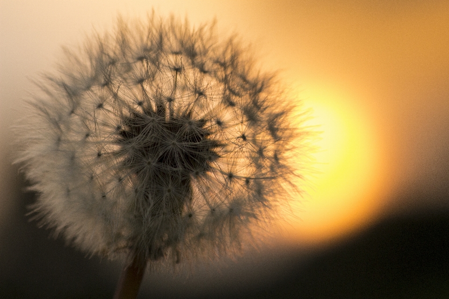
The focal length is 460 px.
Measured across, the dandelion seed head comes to 4 centimetres.
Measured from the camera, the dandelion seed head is 7 centimetres away.
